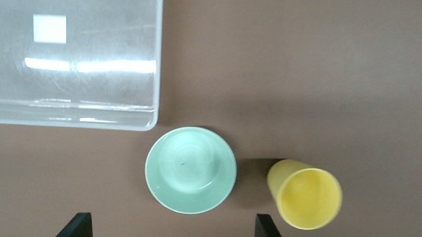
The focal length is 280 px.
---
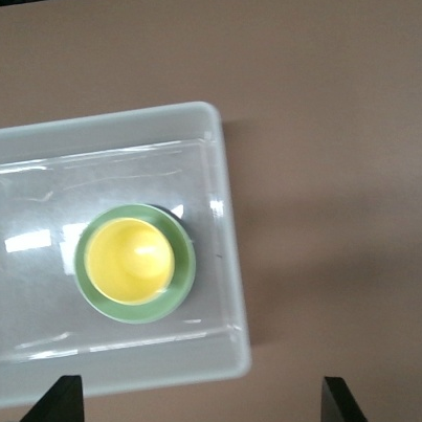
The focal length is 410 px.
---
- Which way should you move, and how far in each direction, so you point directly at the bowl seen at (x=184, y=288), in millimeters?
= 33 left, 2 up
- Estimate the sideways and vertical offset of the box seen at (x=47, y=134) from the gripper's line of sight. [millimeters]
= 152 left, 145 up
